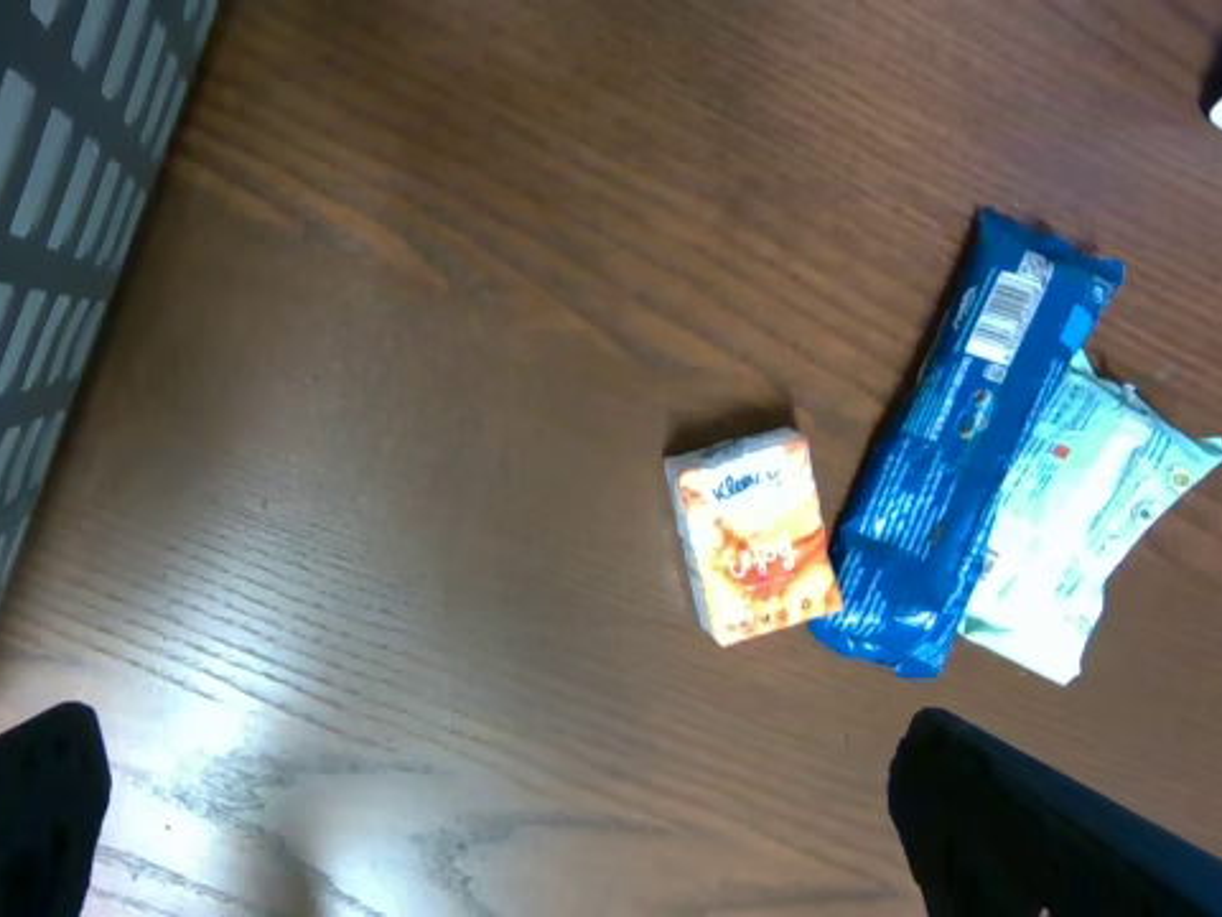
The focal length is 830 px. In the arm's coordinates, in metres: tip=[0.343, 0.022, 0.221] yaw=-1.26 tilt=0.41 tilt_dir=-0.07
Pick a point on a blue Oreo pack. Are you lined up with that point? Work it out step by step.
Blue Oreo pack: pixel (915, 523)
Where the gripper would land: (397, 502)
Gap right in the picture ~ 0.204 m
Gap up in the picture ~ -0.007 m
Picture right, in the arm's axes = (cos(yaw), sin(yaw)) = (cos(-1.26), sin(-1.26)) = (0.306, -0.952)
Picture up, in the arm's axes = (-sin(yaw), cos(yaw)) = (0.952, 0.306)
Move = gap right * picture right + gap up * picture up = 0.204 * (0.306, -0.952) + (-0.007) * (0.952, 0.306) = (0.056, -0.196) m
New position = tip + move = (0.343, 0.022) + (0.056, -0.196) = (0.399, -0.174) m
Distance to move = sqrt(0.056**2 + (-0.196)**2) = 0.204 m
Lined up (within 0.02 m)? 0.204 >= 0.02, so no
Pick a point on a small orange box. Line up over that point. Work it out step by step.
Small orange box: pixel (739, 482)
Where the gripper would land: (397, 502)
Gap right in the picture ~ 0.126 m
Gap up in the picture ~ 0.011 m
Picture right, in the arm's axes = (cos(yaw), sin(yaw)) = (cos(-1.26), sin(-1.26)) = (0.306, -0.952)
Picture up, in the arm's axes = (-sin(yaw), cos(yaw)) = (0.952, 0.306)
Move = gap right * picture right + gap up * picture up = 0.126 * (0.306, -0.952) + 0.011 * (0.952, 0.306) = (0.049, -0.117) m
New position = tip + move = (0.343, 0.022) + (0.049, -0.117) = (0.392, -0.095) m
Distance to move = sqrt(0.049**2 + (-0.117)**2) = 0.127 m
Lined up before moving (within 0.02 m)? 0.127 >= 0.02, so no
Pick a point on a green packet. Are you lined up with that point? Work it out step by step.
Green packet: pixel (1103, 469)
Where the gripper would land: (397, 502)
Gap right in the picture ~ 0.276 m
Gap up in the picture ~ 0.015 m
Picture right, in the arm's axes = (cos(yaw), sin(yaw)) = (cos(-1.26), sin(-1.26)) = (0.306, -0.952)
Picture up, in the arm's axes = (-sin(yaw), cos(yaw)) = (0.952, 0.306)
Move = gap right * picture right + gap up * picture up = 0.276 * (0.306, -0.952) + 0.015 * (0.952, 0.306) = (0.099, -0.258) m
New position = tip + move = (0.343, 0.022) + (0.099, -0.258) = (0.442, -0.236) m
Distance to move = sqrt(0.099**2 + (-0.258)**2) = 0.276 m
Lined up (within 0.02 m)? 0.276 >= 0.02, so no
